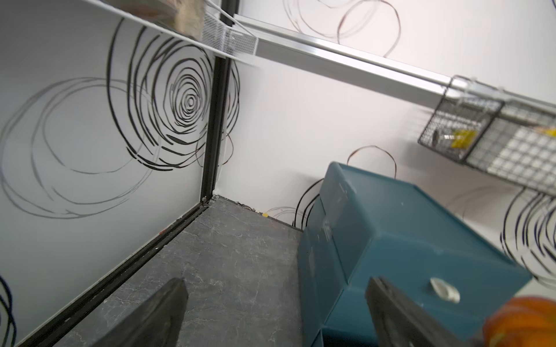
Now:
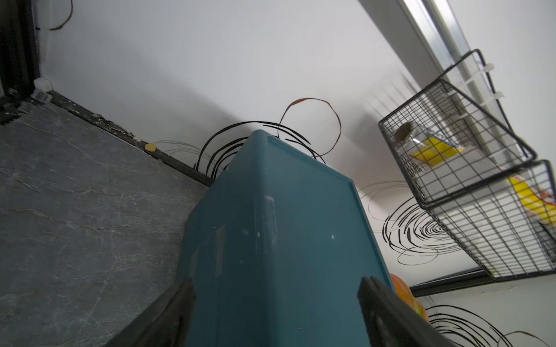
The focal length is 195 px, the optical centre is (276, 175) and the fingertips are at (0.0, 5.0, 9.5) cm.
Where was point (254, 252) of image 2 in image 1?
[347, 201]
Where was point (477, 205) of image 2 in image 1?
[510, 147]
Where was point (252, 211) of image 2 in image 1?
[340, 190]
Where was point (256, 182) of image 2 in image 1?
[338, 178]
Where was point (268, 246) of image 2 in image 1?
[353, 194]
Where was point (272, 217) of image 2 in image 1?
[351, 185]
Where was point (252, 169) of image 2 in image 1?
[334, 177]
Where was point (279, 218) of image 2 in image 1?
[356, 188]
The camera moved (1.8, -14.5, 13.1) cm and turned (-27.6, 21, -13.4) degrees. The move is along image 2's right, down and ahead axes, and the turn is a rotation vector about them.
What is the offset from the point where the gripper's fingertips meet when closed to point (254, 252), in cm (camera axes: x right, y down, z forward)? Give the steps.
Match in image 1: (347, 201)
Lens distortion: small
With the camera's turn undone = (347, 201) rotated by (27.6, -21, 13.4) degrees = (277, 113)
Parallax in y = 113 - 252 = -139 px
Pixels from centre = 113 - 175 = -62 px
Depth = (focal length * move down - pixels from centre * move ahead) / parallax = (195 * (-14.5) - (-62) * 13.1) / (-139) = (-2827.5 - (-812.2)) / (-139) = -2015.3 / (-139) = 14.5 cm
Right of the camera ~ -1.6 cm
Down from the camera ~ 5.4 cm
Offset = (right, down, depth) - fingertips = (-1.6, 5.4, 14.5) - (0.0, 5.0, 9.5) = (-1.6, 0.4, 5.0) cm
Between the fingers? no
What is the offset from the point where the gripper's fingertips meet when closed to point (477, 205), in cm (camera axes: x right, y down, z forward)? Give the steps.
Match in image 1: (510, 147)
Lens distortion: small
With the camera's turn undone = (510, 147) rotated by (27.6, -21, 13.4) degrees = (409, 103)
Parallax in y = 103 - 205 = -102 px
Pixels from centre = 103 - 175 = -72 px
Depth = (focal length * move down - pixels from centre * move ahead) / parallax = (195 * (-14.5) - (-72) * 13.1) / (-102) = (-2827.5 - (-943.2)) / (-102) = -1884.3 / (-102) = 18.5 cm
Right of the camera ~ 19.3 cm
Down from the camera ~ 2.7 cm
Offset = (right, down, depth) - fingertips = (19.3, 2.7, 18.5) - (0.0, 5.0, 9.5) = (19.3, -2.3, 9.0) cm
Between the fingers? no
